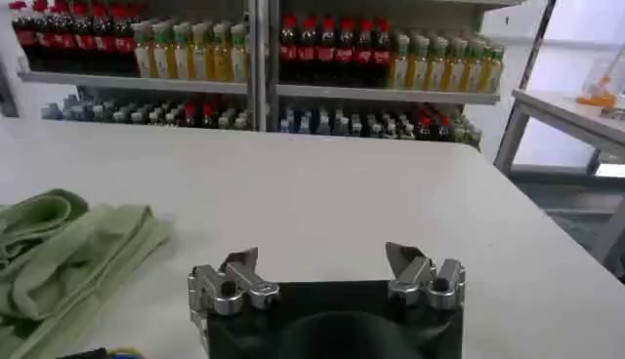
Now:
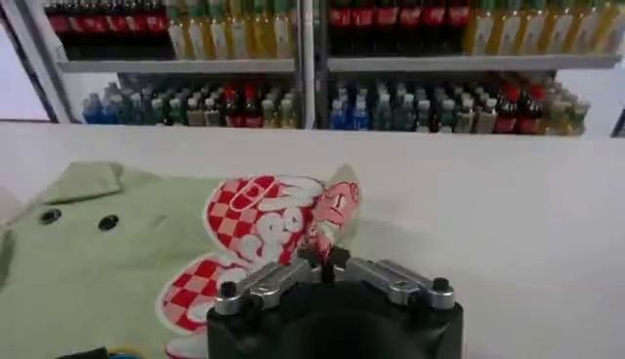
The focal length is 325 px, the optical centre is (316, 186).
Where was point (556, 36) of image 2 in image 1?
[453, 78]
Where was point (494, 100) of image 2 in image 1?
[412, 126]
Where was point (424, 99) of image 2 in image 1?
[357, 122]
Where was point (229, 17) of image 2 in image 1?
[192, 44]
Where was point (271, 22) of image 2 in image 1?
[229, 52]
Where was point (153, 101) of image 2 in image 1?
[115, 114]
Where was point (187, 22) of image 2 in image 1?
[152, 46]
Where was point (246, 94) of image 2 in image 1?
[204, 111]
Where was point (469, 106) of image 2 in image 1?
[392, 129]
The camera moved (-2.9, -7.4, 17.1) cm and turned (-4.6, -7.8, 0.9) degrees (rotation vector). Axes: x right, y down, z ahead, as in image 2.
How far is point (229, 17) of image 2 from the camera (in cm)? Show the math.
In image 1: (192, 44)
Lens distortion: small
Without the rotation = (192, 44) rotated by (4.6, 7.8, -0.9) degrees = (234, 20)
Parallax in x = 234 - 229 = 5 px, too small to triangulate
Depth by eye ≈ 104.9 cm
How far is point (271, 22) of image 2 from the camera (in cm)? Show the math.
In image 1: (229, 52)
Lens distortion: small
Without the rotation = (229, 52) rotated by (4.6, 7.8, -0.9) degrees = (270, 26)
Parallax in y = 26 - 22 = 4 px, too small to triangulate
Depth by eye ≈ 103.9 cm
